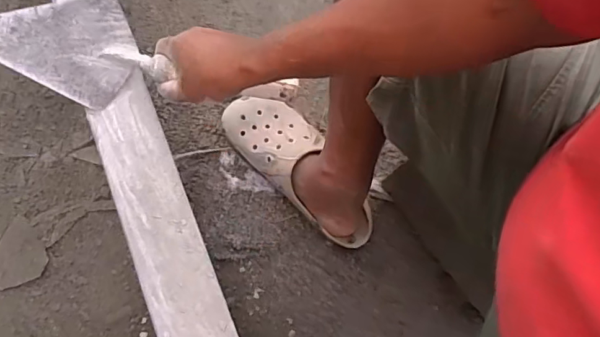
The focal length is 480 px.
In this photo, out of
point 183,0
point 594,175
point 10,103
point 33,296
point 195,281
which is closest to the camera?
point 594,175

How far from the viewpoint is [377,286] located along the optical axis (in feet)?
2.44

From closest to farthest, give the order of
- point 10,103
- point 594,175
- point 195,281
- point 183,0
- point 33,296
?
point 594,175
point 195,281
point 33,296
point 10,103
point 183,0

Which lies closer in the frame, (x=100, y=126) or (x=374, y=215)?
(x=100, y=126)

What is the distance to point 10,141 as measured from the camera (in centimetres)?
70.0

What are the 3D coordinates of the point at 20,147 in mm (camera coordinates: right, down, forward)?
(-441, -33, 700)

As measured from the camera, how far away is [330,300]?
2.385 feet

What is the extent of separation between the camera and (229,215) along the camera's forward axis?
73.8 centimetres

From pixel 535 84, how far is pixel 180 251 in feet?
1.23

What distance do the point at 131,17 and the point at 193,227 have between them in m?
0.47

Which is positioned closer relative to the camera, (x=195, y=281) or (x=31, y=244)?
(x=195, y=281)

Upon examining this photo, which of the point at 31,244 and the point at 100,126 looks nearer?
the point at 100,126

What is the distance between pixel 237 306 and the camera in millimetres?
696

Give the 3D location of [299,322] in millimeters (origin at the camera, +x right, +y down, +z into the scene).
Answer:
(-5, 224, 712)

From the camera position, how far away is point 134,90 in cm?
54.0

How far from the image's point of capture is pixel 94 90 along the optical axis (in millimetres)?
524

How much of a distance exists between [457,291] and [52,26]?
655 mm

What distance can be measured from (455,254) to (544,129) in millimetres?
348

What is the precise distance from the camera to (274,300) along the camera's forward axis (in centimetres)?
71.0

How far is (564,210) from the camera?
0.30m

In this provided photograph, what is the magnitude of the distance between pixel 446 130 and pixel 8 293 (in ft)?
2.01

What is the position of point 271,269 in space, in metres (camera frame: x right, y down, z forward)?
(-0.045, 0.150, 0.721)

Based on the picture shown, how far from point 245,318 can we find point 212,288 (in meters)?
0.22
